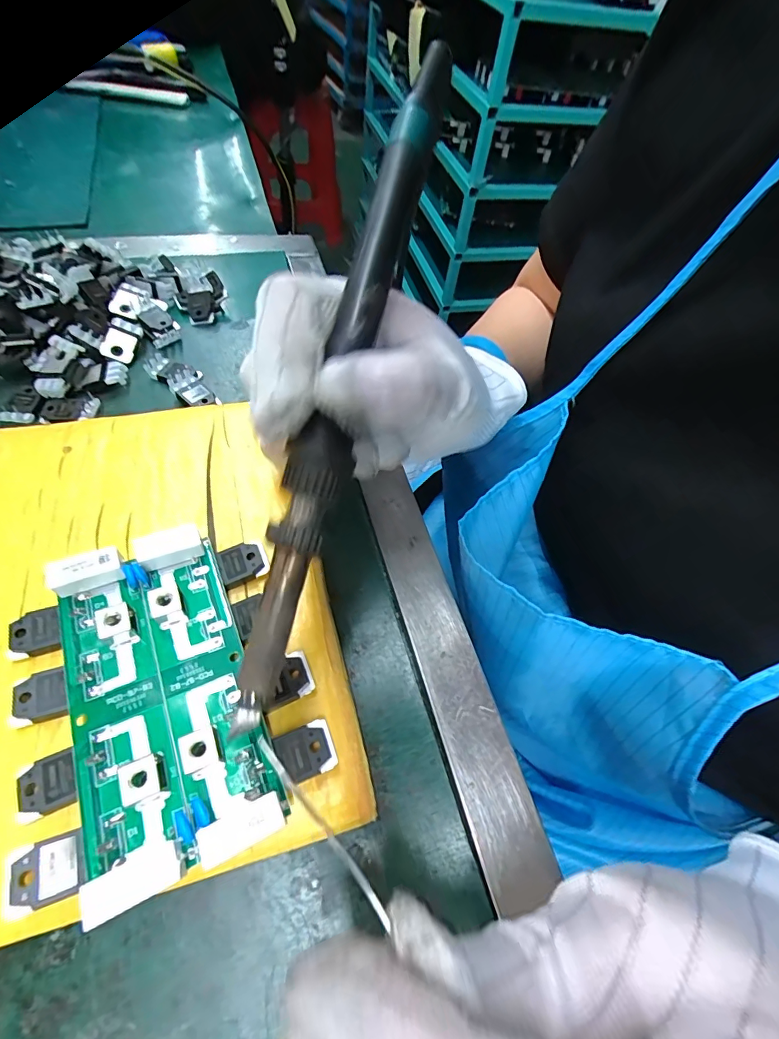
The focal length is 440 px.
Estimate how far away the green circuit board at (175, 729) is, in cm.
14.4
